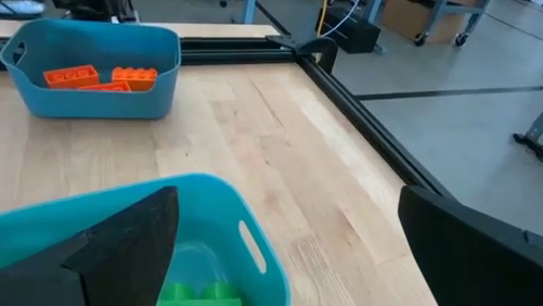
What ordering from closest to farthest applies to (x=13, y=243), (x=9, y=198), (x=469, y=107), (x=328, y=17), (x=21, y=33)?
(x=13, y=243) → (x=9, y=198) → (x=21, y=33) → (x=469, y=107) → (x=328, y=17)

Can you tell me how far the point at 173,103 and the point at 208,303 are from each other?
315 millimetres

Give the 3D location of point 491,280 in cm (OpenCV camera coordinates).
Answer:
(4.4, 2.6, 7.4)

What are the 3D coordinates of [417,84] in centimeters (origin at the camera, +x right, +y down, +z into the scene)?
(114.3, -54.1, 278.4)

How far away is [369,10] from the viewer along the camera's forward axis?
3.27m

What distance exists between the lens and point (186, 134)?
1.499ft

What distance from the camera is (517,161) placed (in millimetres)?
2172

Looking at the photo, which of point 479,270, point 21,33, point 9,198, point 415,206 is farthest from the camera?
point 21,33

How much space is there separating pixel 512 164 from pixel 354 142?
208.7cm

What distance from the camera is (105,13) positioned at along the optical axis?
490 mm

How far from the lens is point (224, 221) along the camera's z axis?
0.31 metres

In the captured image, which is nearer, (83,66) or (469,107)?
(83,66)

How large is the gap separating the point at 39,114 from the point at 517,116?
3.07 metres

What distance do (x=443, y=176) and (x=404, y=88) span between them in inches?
39.14

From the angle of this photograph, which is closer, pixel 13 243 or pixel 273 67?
pixel 13 243

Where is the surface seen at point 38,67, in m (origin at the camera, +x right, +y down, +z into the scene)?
(-0.316, -0.115, 0.456)

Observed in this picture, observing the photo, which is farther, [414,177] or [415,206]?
[414,177]

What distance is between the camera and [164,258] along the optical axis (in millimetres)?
93

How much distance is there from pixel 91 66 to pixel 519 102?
328.7 centimetres

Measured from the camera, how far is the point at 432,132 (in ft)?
7.38

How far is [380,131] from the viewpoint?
1.696 ft

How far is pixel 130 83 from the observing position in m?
0.46

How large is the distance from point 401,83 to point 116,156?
2.69m
